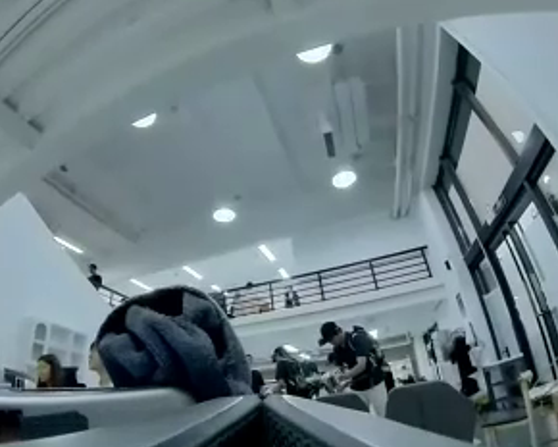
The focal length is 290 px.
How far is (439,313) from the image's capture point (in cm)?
566.0

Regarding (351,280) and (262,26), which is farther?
(351,280)

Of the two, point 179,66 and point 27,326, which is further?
point 27,326

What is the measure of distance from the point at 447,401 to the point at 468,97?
4108mm

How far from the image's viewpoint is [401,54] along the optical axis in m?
3.74

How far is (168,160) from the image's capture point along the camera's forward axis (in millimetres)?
5569

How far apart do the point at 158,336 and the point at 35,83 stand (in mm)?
2230

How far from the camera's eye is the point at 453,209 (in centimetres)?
525.2

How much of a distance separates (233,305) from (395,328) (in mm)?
3758

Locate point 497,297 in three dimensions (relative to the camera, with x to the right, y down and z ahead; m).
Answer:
(3.419, 1.073, 3.851)

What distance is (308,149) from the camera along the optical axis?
575.2 centimetres

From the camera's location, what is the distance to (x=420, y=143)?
16.523 feet

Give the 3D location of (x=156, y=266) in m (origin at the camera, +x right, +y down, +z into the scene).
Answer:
(-3.268, 1.118, 7.330)

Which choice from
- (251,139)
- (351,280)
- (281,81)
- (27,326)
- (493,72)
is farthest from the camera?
(351,280)

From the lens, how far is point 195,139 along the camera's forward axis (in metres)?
5.26

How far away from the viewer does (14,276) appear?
284.7 cm

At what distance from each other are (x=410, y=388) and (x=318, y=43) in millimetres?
1758

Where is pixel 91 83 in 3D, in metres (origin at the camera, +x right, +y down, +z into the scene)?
(-1.155, -0.901, 1.560)

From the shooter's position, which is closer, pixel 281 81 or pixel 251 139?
pixel 281 81

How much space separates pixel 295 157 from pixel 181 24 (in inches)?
180.08

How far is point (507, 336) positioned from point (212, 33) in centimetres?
508.7

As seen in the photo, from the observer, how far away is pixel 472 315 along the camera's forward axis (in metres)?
4.34

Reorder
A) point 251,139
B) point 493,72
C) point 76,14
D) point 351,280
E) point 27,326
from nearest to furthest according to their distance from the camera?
point 76,14, point 493,72, point 27,326, point 251,139, point 351,280
